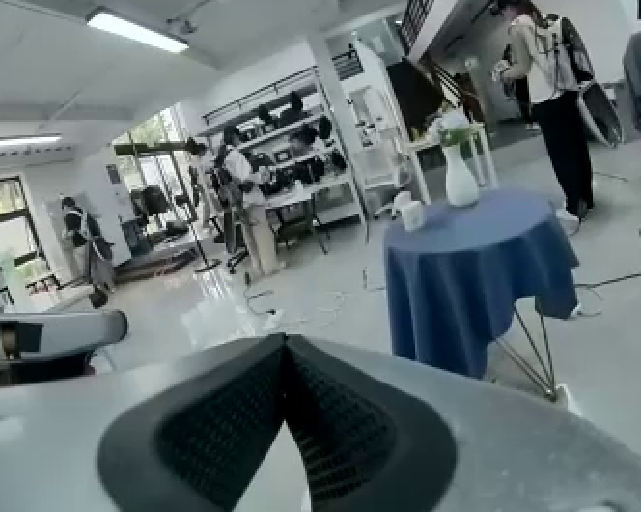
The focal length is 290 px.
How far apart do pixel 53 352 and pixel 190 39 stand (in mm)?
3794

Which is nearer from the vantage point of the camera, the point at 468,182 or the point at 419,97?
the point at 468,182

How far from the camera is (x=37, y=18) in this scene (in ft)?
3.780

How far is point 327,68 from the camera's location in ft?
10.630

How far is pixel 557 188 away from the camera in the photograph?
227.9 cm

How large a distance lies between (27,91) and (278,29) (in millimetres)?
3273

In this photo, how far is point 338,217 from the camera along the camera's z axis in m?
3.505

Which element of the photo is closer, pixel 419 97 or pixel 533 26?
pixel 533 26

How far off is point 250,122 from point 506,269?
3548 millimetres

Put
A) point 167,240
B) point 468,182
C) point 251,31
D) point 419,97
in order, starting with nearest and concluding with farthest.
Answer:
1. point 468,182
2. point 251,31
3. point 167,240
4. point 419,97

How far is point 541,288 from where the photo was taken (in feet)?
2.016

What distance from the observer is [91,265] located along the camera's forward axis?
385.6 centimetres

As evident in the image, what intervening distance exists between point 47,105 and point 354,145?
4.127m

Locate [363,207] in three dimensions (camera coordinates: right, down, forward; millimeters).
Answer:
(573, -617, 3758)

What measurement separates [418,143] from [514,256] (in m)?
2.421

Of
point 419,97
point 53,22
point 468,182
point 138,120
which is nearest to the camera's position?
point 468,182

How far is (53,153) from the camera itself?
3634 mm

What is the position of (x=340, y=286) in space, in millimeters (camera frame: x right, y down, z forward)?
(148, 226, 2152)

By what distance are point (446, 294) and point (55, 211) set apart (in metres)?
5.561

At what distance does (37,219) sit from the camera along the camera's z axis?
3.551 metres

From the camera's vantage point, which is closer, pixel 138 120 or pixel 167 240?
pixel 138 120

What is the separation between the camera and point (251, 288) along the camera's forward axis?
2.638m

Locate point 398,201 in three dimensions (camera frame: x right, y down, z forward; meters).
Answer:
(0.234, -0.155, 0.848)
